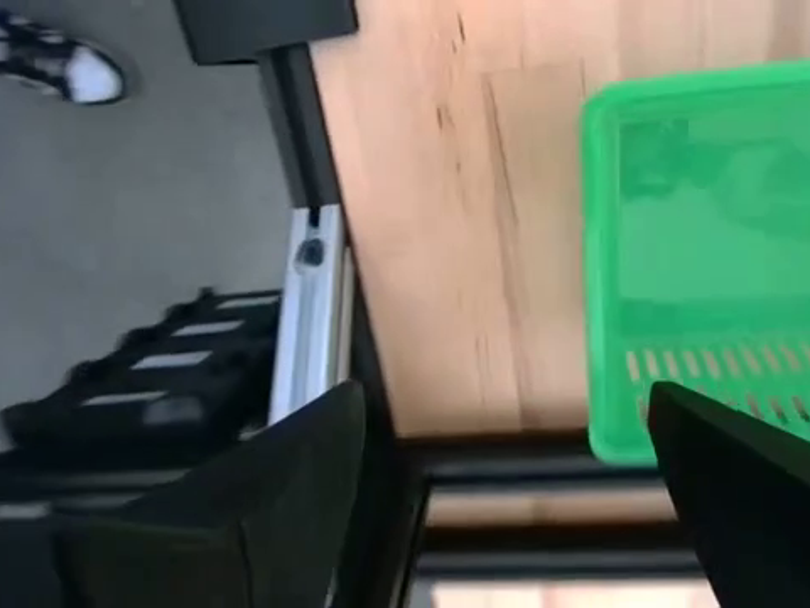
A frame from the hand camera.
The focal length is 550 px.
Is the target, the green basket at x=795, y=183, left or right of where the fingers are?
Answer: Right.
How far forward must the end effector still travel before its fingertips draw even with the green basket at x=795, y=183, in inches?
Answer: 3.6 inches.
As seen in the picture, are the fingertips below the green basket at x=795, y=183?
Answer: Yes.
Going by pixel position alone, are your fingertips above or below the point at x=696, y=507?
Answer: Above.
